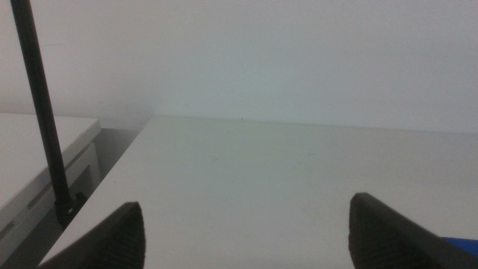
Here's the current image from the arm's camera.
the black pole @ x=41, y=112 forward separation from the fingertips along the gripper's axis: 32 cm
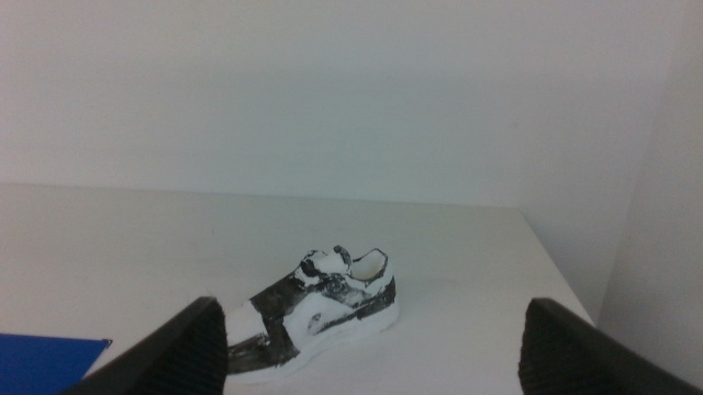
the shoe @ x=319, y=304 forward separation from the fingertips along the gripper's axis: 21 cm
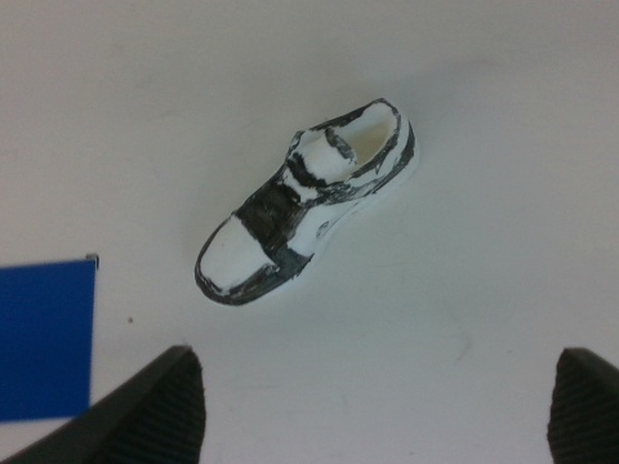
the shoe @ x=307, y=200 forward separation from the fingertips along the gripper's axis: 21 cm
